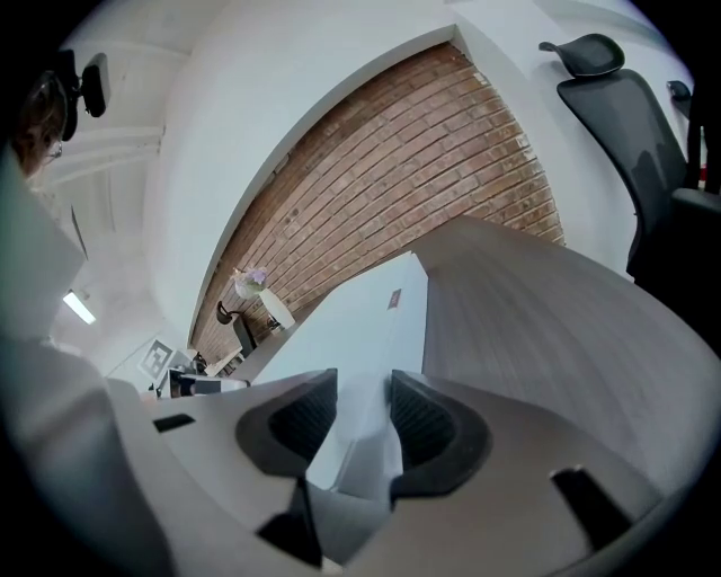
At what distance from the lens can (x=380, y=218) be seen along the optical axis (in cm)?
72.3

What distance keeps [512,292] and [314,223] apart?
850 millimetres

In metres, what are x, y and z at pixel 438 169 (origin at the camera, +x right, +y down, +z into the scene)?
(0.300, -0.472, 0.568)

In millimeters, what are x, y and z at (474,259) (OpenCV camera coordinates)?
(203, -51, 277)

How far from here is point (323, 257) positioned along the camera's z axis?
0.89m

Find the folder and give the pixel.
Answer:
[361,322]

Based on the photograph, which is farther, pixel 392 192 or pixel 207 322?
pixel 207 322

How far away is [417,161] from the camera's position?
1.895 ft

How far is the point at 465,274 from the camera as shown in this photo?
26.0cm

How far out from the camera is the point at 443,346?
0.559 ft

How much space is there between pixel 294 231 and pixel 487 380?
38.51 inches

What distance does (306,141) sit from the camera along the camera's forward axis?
2.094ft

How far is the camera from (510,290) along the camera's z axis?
0.17 m

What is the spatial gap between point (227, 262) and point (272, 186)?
790 millimetres

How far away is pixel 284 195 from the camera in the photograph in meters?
0.79

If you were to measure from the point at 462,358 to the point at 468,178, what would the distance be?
2.376 ft

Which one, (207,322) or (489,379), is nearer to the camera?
(489,379)

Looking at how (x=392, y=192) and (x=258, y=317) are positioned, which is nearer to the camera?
(x=392, y=192)
